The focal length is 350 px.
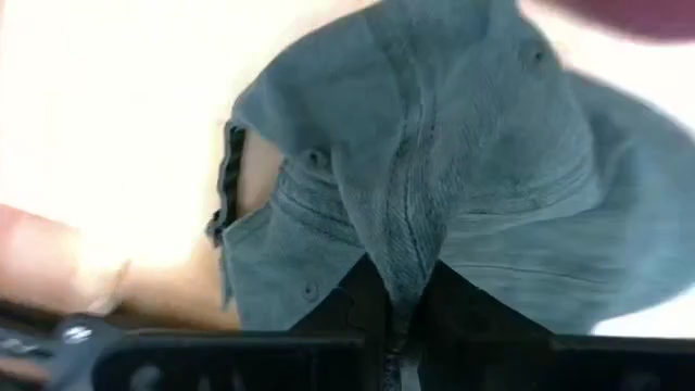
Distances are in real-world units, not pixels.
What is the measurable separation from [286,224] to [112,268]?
0.118 m

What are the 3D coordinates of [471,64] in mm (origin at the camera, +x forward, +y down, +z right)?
(135, -52, 47)

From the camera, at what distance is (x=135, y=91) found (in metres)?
0.168

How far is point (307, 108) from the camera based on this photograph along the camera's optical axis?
13.8cm

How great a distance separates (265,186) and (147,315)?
0.362 feet

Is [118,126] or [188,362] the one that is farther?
[118,126]

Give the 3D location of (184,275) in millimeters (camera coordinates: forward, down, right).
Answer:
(201, 43, -95)

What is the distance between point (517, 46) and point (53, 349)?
0.262 m

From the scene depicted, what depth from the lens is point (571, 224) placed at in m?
0.168

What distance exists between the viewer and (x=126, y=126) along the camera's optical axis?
0.172 meters

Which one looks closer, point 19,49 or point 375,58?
point 375,58

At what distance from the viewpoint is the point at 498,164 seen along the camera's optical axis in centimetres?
14.6

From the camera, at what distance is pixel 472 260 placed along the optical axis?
16.6 centimetres

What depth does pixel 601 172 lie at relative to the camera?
0.159 metres

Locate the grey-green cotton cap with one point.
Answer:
[434, 163]

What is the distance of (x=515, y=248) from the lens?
0.168 m

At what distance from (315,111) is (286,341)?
114 mm

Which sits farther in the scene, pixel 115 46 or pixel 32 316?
pixel 32 316
